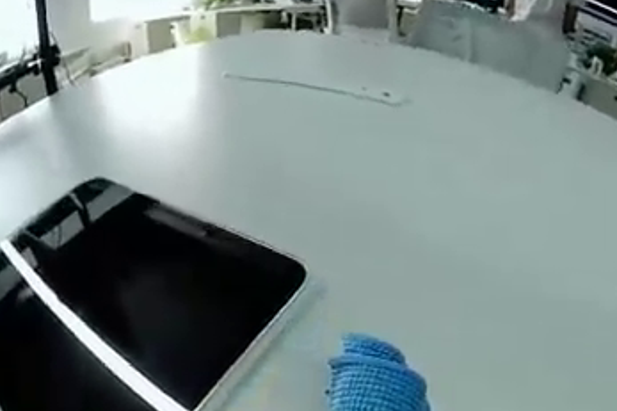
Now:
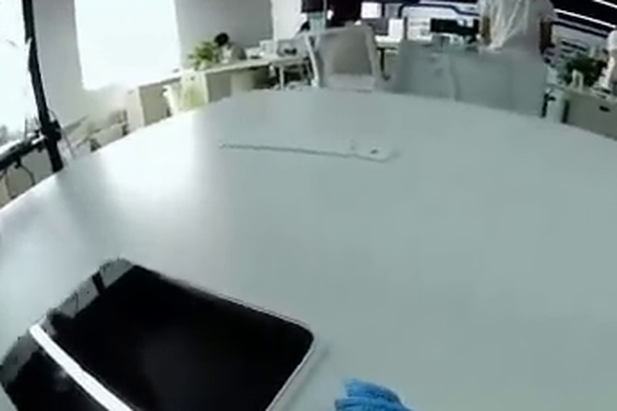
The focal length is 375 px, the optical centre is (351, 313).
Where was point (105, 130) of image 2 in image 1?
[107, 62]
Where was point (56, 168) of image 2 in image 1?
[50, 91]
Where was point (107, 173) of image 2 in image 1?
[104, 96]
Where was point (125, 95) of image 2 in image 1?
[131, 29]
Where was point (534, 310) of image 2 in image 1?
[542, 277]
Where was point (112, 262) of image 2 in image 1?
[98, 180]
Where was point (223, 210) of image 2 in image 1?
[221, 139]
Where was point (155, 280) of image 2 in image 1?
[142, 203]
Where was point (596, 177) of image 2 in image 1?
[608, 160]
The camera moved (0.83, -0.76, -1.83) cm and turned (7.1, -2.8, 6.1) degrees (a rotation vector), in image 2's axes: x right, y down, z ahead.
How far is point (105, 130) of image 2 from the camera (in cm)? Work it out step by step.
In image 1: (107, 62)
Lens distortion: too large to triangulate
Depth by eye: about 353.7 cm
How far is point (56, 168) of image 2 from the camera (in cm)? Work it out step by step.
In image 1: (50, 91)
Lens distortion: too large to triangulate
Depth by eye: about 76.6 cm
